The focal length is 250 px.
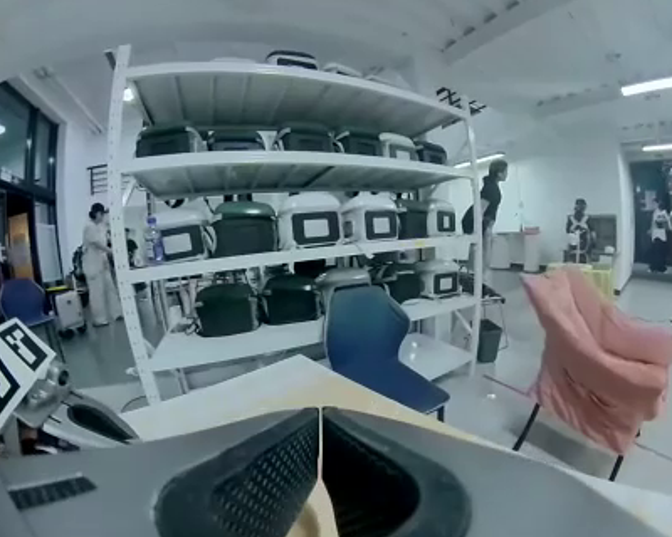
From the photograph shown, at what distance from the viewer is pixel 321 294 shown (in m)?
1.376

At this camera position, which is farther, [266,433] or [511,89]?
[511,89]

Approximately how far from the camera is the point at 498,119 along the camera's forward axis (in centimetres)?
388.9

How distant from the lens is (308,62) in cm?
117.3

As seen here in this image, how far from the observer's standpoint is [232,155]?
3.010 feet

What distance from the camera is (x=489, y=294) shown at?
2.059m

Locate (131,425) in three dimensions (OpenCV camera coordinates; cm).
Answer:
(-38.4, 29.4, 34.2)

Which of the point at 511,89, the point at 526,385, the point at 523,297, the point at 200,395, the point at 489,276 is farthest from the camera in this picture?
the point at 489,276

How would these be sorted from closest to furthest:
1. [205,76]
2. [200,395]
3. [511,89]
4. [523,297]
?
[200,395] < [205,76] < [511,89] < [523,297]

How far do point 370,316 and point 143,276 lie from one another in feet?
3.269

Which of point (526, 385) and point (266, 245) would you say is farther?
point (526, 385)

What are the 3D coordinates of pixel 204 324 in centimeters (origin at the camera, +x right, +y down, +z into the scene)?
(-61.4, 25.9, 107.1)

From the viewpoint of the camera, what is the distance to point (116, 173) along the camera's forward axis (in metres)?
0.734

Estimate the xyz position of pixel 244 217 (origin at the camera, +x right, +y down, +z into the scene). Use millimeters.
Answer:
(-394, -225, 1046)

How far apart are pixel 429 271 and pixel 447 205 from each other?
47.9 centimetres

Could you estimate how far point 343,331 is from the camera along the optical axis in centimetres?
112.2

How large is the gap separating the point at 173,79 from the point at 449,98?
5145 millimetres

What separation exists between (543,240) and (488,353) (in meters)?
3.708

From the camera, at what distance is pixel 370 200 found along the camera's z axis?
127.0 centimetres

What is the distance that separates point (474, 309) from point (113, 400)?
2.471 meters

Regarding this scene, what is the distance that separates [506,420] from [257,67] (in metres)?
2.248

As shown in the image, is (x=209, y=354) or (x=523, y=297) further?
(x=523, y=297)

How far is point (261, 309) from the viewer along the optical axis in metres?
1.272
